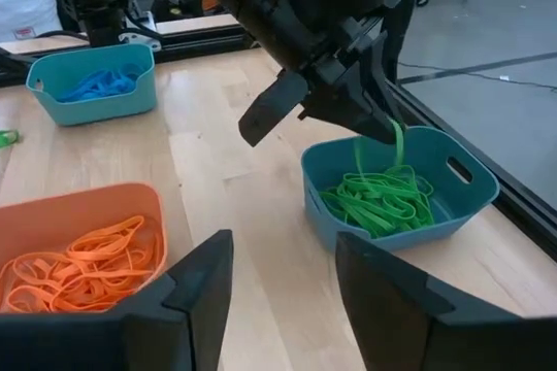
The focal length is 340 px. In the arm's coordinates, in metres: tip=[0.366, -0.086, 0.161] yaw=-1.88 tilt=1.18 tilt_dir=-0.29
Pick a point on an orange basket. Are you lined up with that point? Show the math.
Orange basket: pixel (12, 231)
Where the gripper would land if it went straight down: below the image
Error right in the image: about -0.215 m
Error up in the image: about 0.107 m
Image right, in the arm's axes = (cos(yaw), sin(yaw)) = (cos(-1.88), sin(-1.88)) = (-0.304, -0.953)
Image up, in the arm's axes = (-sin(yaw), cos(yaw)) = (0.953, -0.304)
Move = error right * image right + error up * image up = -0.215 * (-0.304, -0.953) + 0.107 * (0.953, -0.304) = (0.167, 0.172) m
Target = tip + move = (0.366, -0.086) + (0.167, 0.172) = (0.533, 0.086) m
Distance to move = sqrt(0.167^2 + 0.172^2) = 0.240 m
Lined up (within 0.02 m)? 0.240 >= 0.02, so no
